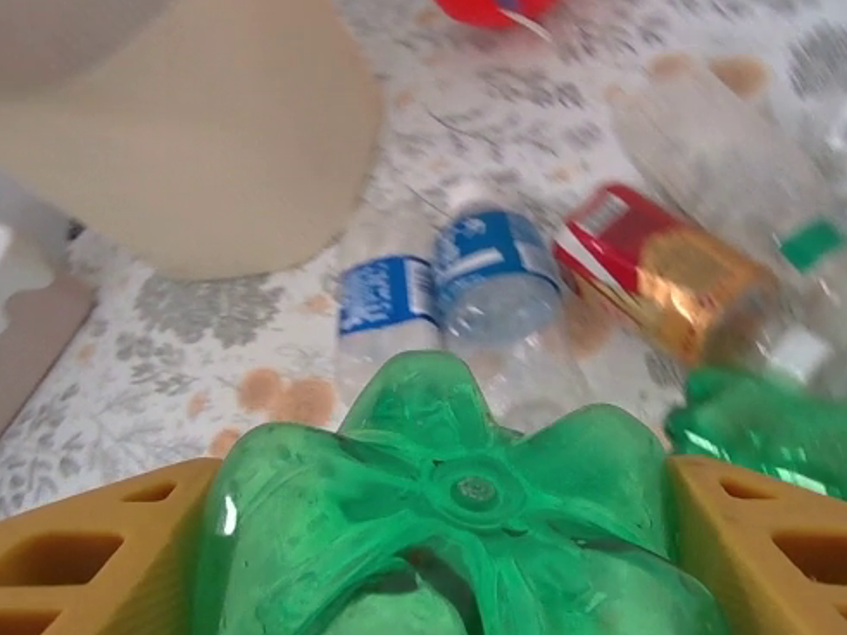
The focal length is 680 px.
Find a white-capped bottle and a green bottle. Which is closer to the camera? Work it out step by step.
White-capped bottle: pixel (385, 320), depth ≈ 36.5 cm
Green bottle: pixel (428, 532), depth ≈ 6.8 cm
Compare the depths: 6.8 < 36.5
Answer: green bottle
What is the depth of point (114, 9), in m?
0.333
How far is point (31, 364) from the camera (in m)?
0.530
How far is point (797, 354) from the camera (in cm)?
27.9
